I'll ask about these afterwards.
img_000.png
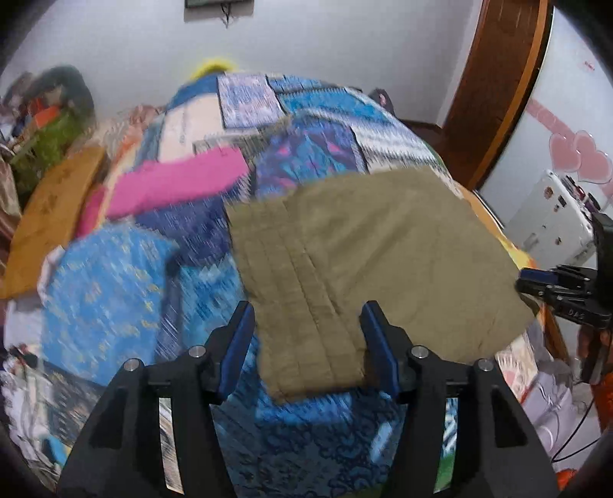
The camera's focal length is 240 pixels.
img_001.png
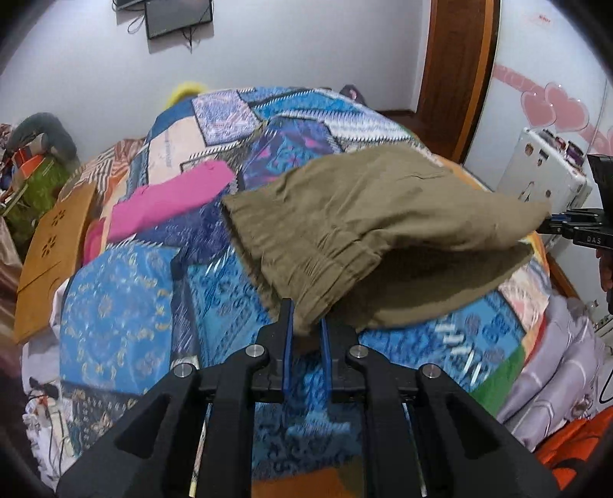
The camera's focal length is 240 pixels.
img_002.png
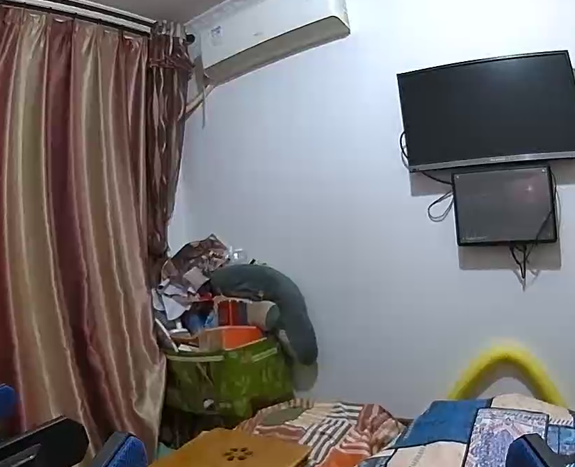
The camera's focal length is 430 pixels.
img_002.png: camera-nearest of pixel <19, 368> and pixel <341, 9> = Pixel <19, 368>
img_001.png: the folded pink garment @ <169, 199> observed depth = 34.6 cm
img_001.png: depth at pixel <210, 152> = 51.4 cm
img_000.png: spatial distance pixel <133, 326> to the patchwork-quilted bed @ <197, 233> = 13.1 cm
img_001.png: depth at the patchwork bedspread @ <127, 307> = 20.4 cm
